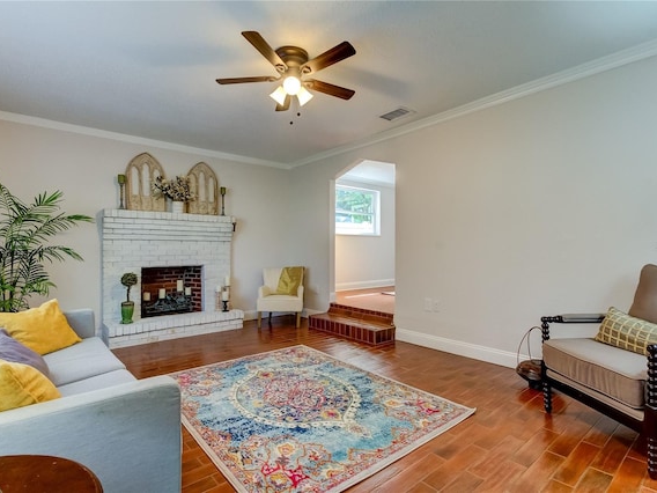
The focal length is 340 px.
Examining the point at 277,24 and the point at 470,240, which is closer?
the point at 277,24

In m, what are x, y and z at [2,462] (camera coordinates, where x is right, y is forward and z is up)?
(-0.81, 0.85, -0.54)

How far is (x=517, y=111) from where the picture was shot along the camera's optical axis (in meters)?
3.32

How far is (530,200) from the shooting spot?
3.25m

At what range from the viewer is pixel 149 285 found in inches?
193

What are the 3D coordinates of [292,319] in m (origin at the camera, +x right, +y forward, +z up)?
(-0.60, 5.68, -1.21)

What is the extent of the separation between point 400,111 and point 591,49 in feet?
5.52

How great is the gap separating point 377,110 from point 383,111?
0.26 ft

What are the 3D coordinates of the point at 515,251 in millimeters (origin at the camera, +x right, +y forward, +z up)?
(1799, 3337, -51)

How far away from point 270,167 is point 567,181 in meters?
4.41

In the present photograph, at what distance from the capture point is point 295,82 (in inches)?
99.1

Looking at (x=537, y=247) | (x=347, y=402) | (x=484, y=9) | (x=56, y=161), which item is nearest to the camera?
(x=484, y=9)

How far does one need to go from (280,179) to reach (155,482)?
5282 mm

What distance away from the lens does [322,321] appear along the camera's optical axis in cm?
493

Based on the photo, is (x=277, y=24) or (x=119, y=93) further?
(x=119, y=93)

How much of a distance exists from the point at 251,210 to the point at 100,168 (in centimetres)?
219

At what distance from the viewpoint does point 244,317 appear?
5.68 metres

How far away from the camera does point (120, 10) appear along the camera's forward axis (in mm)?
2138

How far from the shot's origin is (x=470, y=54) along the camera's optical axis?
105 inches

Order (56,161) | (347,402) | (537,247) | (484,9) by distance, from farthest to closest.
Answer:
(56,161) → (537,247) → (347,402) → (484,9)

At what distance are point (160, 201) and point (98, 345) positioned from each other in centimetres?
266

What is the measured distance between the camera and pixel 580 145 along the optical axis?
294cm

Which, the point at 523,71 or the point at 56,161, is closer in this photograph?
the point at 523,71
